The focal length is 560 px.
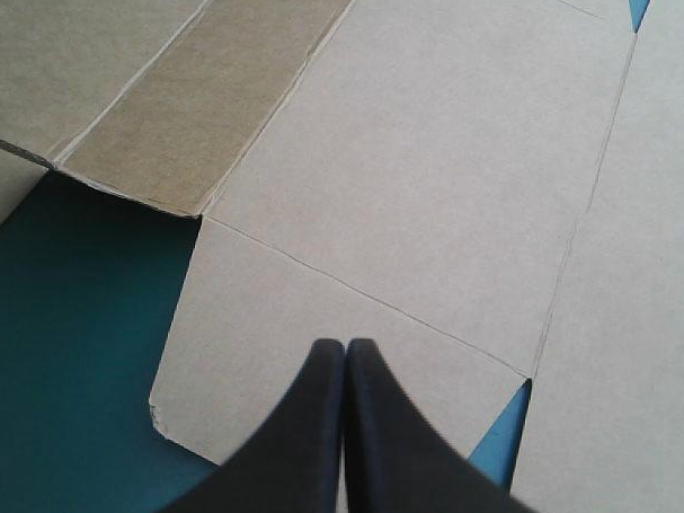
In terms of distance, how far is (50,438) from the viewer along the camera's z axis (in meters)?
0.24

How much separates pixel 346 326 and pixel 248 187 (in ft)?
0.32

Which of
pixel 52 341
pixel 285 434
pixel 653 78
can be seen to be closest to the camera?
pixel 285 434

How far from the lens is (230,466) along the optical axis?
0.07 m

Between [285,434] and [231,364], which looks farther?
[231,364]

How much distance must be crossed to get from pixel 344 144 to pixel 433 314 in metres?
0.11

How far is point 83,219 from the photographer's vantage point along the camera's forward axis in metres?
0.29

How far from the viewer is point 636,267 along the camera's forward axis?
1.001ft

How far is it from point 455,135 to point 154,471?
0.24 metres

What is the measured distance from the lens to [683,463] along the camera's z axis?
262 millimetres

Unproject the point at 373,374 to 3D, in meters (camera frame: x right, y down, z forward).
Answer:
(0.006, 0.021, 0.102)

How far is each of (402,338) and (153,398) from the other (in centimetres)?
11.9

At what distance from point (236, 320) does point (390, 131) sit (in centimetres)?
14.7

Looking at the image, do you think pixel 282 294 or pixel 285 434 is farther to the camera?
pixel 282 294

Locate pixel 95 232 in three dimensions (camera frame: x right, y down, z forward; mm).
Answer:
(-127, -12, 288)

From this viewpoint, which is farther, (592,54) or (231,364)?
(592,54)

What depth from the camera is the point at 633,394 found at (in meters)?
0.27

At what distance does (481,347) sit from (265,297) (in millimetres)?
110

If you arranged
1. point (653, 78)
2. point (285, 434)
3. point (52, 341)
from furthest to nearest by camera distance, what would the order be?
point (653, 78) → point (52, 341) → point (285, 434)

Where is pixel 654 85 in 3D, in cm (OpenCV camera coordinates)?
(20.6, -11.3, 36.8)

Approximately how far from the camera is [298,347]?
270mm

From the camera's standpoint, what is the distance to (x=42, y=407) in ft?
0.82

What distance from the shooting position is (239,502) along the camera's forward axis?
0.07 meters
